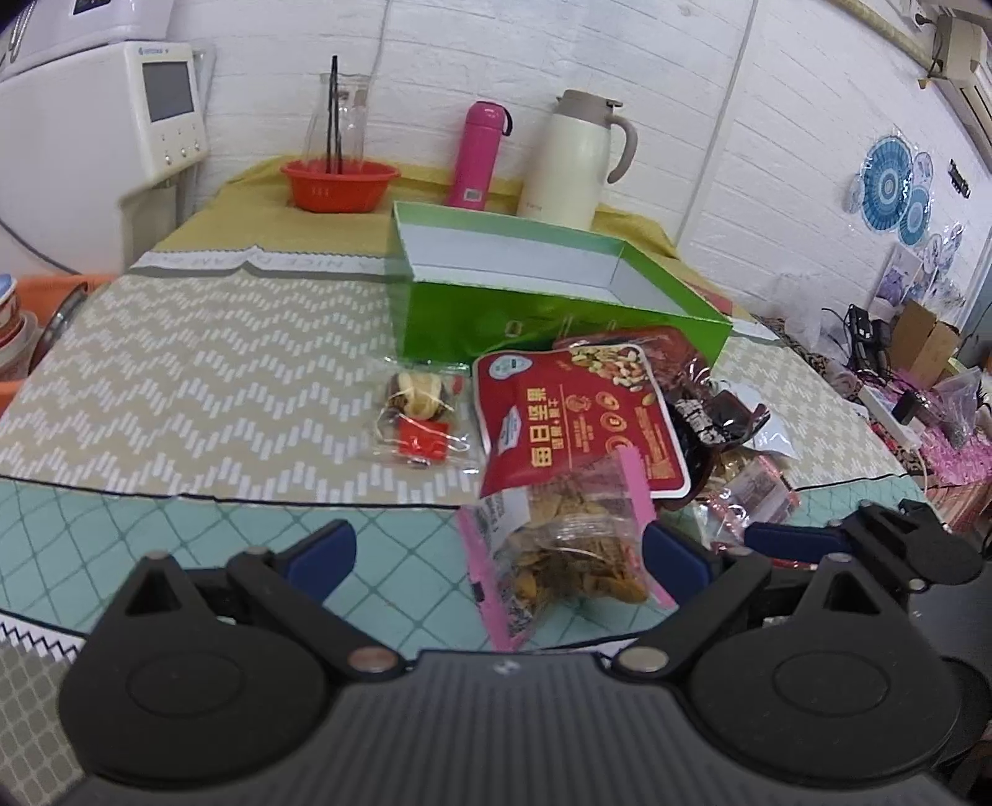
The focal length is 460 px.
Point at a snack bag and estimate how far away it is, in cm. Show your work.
Location: (559, 410)
Opposite edges: (481, 431), (670, 419)
Span in pixels = √((670 - 481)² + (431 - 419)²) = 189 px
Physical span ≈ 10.9 cm
Depth = focal length · physical span / span in pixels = 460 · 10.9 / 189 = 26.5 cm
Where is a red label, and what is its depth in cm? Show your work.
Location: (425, 440)
Opposite edges: (398, 435), (446, 443)
Span in pixels = √((446 - 398)² + (443 - 435)²) = 49 px
Physical span ≈ 2.7 cm
Depth = focal length · physical span / span in pixels = 460 · 2.7 / 49 = 25.3 cm
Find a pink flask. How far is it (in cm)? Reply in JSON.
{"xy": [487, 121], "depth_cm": 62.2}
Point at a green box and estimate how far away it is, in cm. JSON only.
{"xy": [521, 292], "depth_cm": 29.4}
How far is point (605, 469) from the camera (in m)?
0.201
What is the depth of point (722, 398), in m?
0.267
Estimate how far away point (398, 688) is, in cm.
5.2
